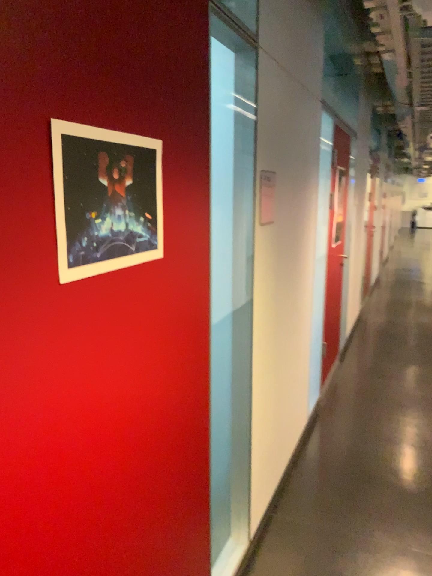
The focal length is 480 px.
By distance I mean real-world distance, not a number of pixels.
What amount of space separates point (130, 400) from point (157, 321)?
21 cm

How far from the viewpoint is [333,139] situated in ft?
11.6

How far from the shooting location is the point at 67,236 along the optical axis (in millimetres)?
863

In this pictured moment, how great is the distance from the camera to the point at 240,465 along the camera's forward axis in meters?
2.13

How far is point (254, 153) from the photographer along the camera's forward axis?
6.18ft

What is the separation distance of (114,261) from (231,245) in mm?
976

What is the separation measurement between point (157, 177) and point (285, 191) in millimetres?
1452

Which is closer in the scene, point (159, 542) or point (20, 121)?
point (20, 121)

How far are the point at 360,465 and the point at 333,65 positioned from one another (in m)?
3.51

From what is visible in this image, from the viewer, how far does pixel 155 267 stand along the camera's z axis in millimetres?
1179

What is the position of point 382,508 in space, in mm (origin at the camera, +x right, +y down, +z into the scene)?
(871, 1181, 2514)

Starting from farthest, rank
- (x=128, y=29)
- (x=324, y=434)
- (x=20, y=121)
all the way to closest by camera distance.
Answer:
(x=324, y=434) > (x=128, y=29) > (x=20, y=121)

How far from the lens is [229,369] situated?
202cm

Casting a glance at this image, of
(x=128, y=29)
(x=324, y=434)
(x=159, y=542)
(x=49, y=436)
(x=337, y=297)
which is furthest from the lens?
(x=337, y=297)

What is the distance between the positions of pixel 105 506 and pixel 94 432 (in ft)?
0.63

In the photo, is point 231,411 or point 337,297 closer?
point 231,411

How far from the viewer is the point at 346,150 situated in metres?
3.68

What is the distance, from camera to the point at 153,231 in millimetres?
1146

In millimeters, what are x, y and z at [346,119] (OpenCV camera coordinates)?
(1284, -1587, 4719)

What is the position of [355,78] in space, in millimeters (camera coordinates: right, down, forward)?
(1415, -2045, 4867)

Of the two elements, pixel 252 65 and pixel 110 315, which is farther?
pixel 252 65

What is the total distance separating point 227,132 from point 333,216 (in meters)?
2.11

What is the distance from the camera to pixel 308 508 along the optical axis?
2.51m
